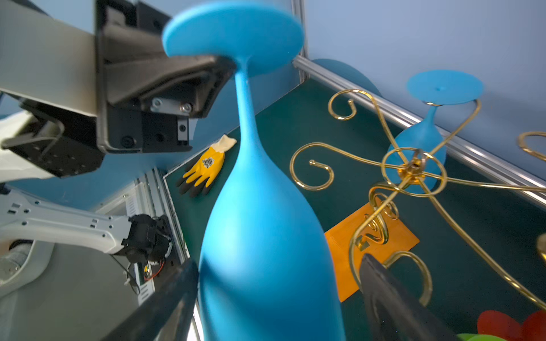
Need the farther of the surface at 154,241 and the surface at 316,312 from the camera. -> the surface at 154,241
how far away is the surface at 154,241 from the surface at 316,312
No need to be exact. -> 54 cm
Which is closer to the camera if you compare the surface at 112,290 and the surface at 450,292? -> the surface at 450,292
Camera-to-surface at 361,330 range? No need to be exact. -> 38 cm
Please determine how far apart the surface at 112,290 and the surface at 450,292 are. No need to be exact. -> 82 cm
